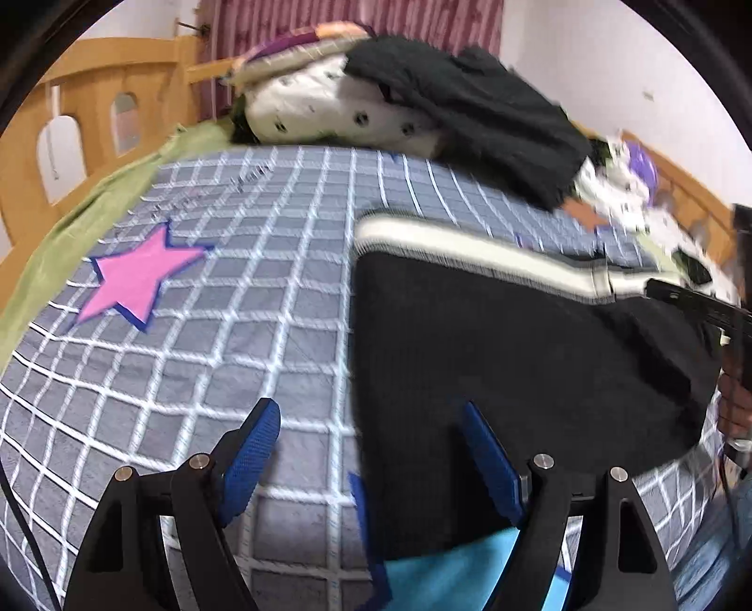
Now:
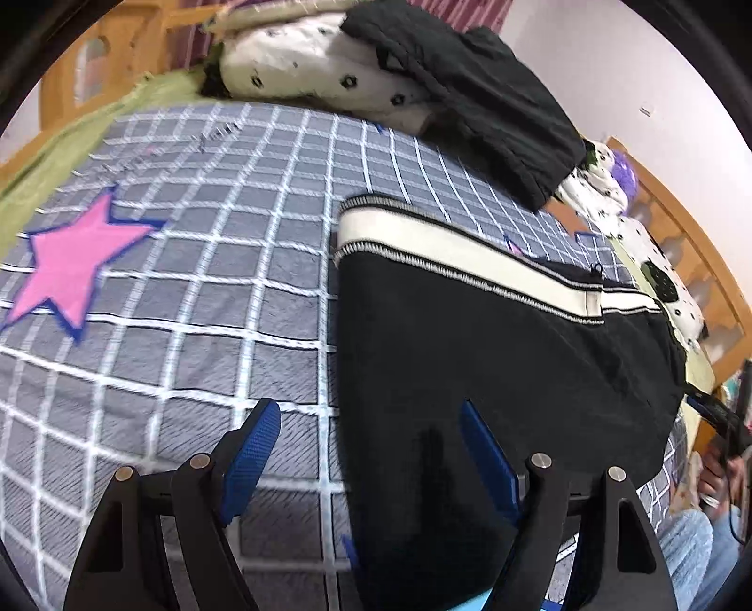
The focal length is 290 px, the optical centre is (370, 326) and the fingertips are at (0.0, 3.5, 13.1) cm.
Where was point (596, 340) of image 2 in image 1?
[614, 321]
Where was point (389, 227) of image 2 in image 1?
[396, 231]
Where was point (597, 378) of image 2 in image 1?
[613, 352]
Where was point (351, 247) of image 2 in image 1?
[364, 250]
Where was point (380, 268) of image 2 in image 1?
[390, 264]
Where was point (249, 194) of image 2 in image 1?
[284, 222]
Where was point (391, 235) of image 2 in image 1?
[398, 237]
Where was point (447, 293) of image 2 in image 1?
[454, 282]
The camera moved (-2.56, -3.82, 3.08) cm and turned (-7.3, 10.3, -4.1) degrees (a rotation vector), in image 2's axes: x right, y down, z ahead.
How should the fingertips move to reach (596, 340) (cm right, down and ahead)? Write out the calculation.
Same point in image 1: (614, 321)
Lens distortion: too large to triangulate
Estimated depth ≈ 22.9 cm
Right of the camera ≈ 23.0 cm
Down from the camera ≈ 1.5 cm
Offset = (right, down, depth) − fingertips = (23.0, 1.5, 22.9) − (0.0, 3.5, 13.1) = (23.0, -2.0, 9.8) cm
Is that point where the fingertips would close? no
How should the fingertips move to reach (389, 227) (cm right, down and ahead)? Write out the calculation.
Same point in image 1: (396, 231)
Lens distortion: small
Corrected for the turn = (396, 231) rotated by (7.3, -10.3, 4.1) degrees = (352, 189)
Disparity in y = 189 − 227 = -38 px
Pixels from centre = 189 − 326 = -137 px
Depth = (focal length × move down − pixels from centre × move ahead) / disparity = (290 × (-3.82) − (-137) × 3.08) / (-38) = (-1107.8 − (-421.96)) / (-38) = -685.84 / (-38) = 18.0 cm
Right of the camera ≈ 1.2 cm
Down from the camera ≈ -6.5 cm
Offset = (right, down, depth) − fingertips = (1.2, -6.5, 18.0) − (0.0, 3.5, 13.1) = (1.2, -10.0, 4.9) cm
Is that point where the fingertips would close? no
